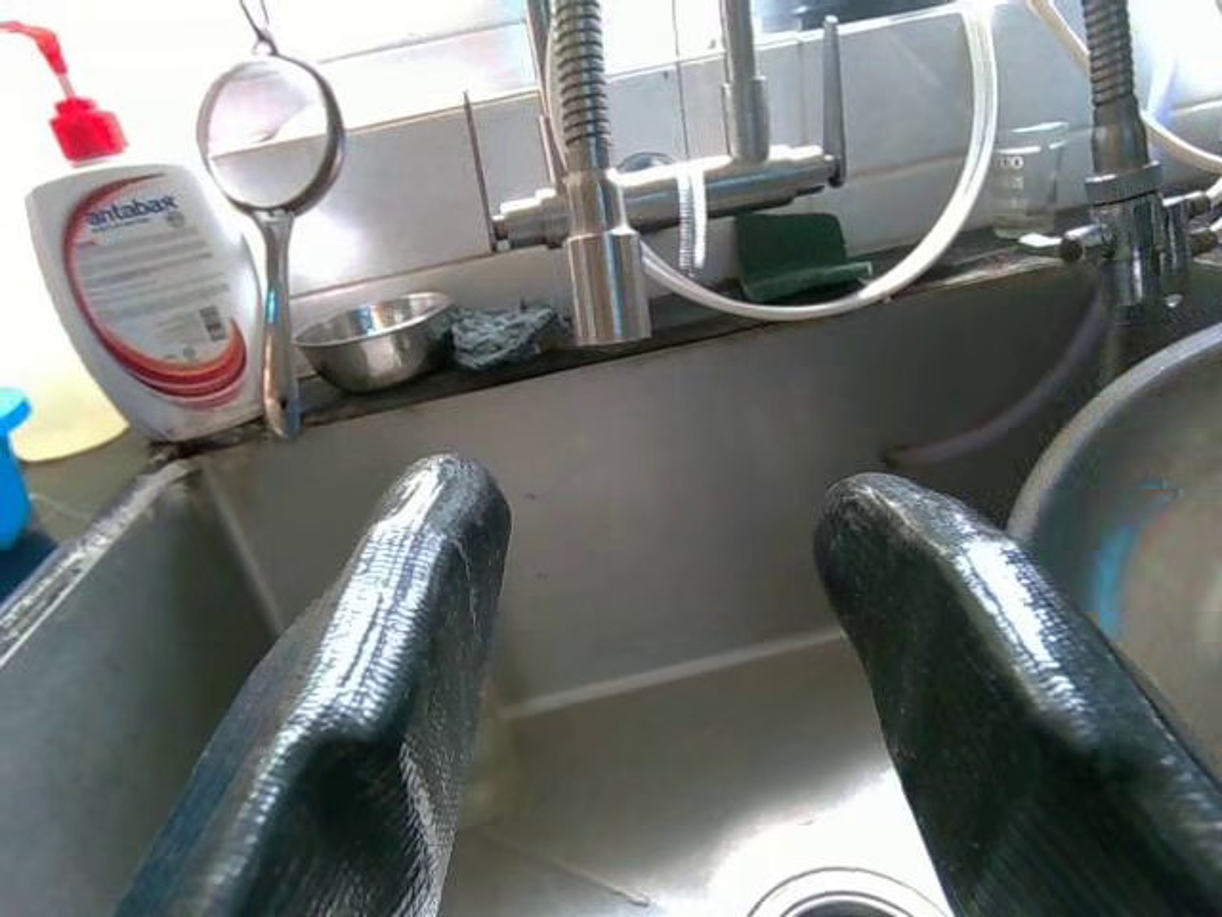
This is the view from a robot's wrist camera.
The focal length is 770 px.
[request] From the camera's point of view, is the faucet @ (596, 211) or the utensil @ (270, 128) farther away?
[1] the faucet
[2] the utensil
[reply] 2
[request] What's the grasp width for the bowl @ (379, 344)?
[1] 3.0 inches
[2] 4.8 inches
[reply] 1
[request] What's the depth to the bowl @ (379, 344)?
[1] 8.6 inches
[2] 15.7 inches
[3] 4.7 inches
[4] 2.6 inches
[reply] 2
